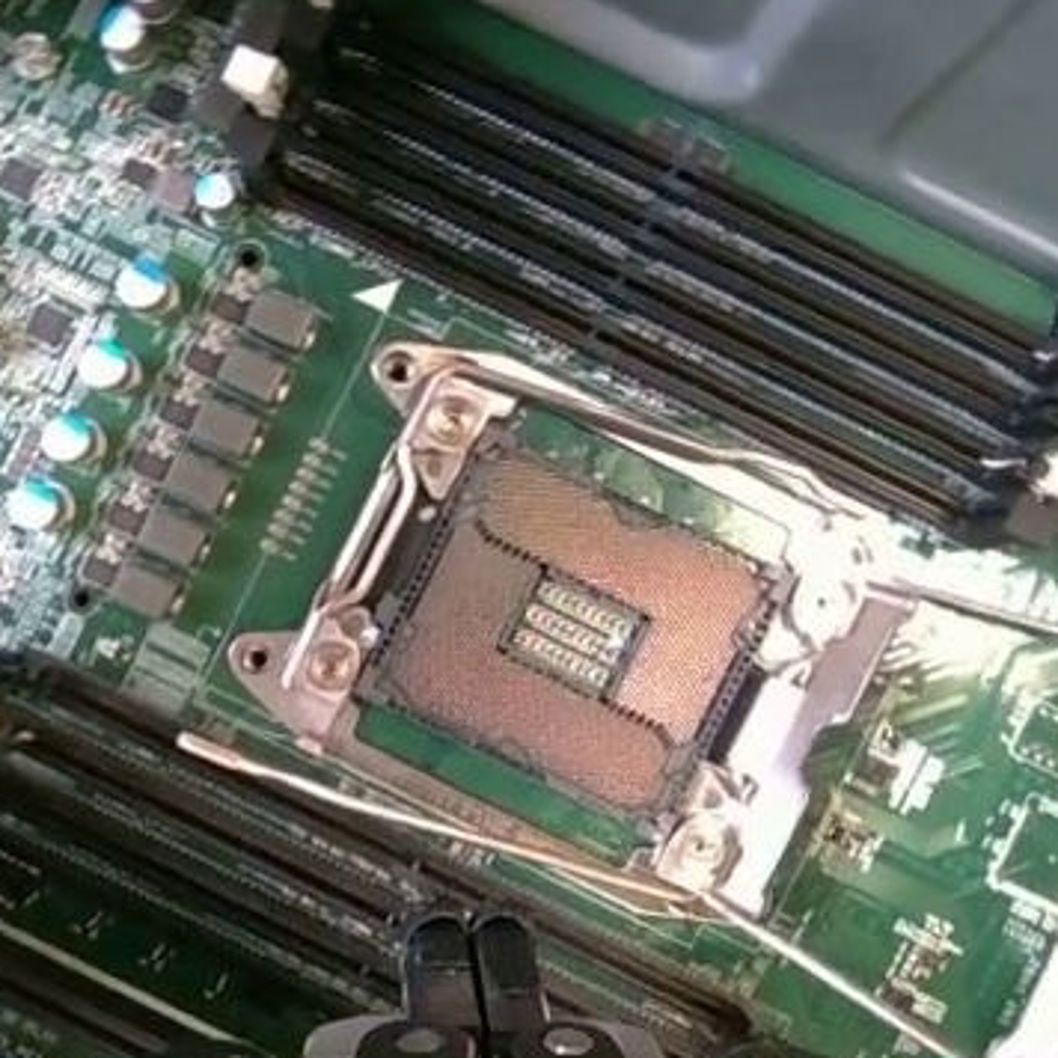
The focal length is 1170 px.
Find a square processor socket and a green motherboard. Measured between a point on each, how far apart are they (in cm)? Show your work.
Square processor socket: at (572, 634), depth ≈ 20.2 cm
Green motherboard: at (955, 842), depth ≈ 20.1 cm
Difference across the image ≈ 7.6 cm
Depth difference = 20.2 - 20.1 = 0.1 cm
Distance = sqrt(difference across the image^2 + depth difference^2) = sqrt(7.6^2 + 0.1^2) = 7.6 cm
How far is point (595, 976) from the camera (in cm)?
19.8
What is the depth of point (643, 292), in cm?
19.9
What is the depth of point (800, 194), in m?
0.201
